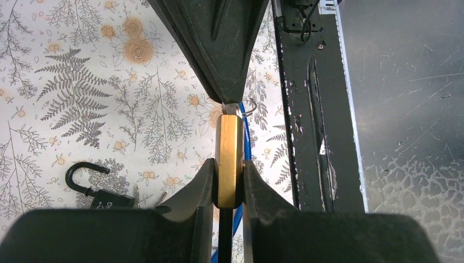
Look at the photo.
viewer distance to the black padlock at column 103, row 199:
318 millimetres
